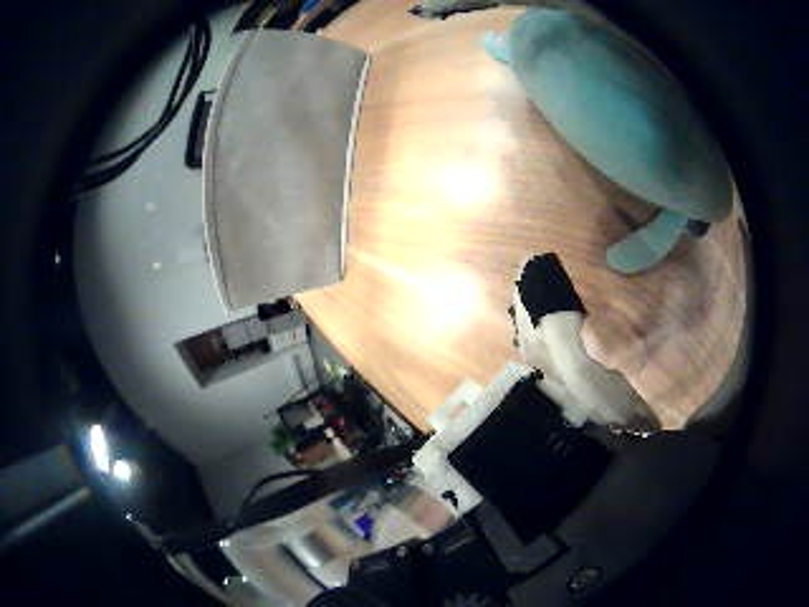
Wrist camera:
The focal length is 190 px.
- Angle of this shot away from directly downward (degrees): 48
